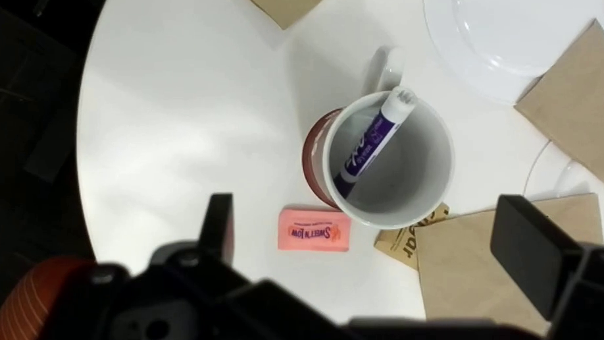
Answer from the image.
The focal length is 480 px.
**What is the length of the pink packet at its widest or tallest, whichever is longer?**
around 6.4 cm

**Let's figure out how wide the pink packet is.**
around 3.7 cm

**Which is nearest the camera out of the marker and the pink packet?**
the marker

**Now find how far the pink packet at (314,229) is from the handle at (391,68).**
around 15.5 cm

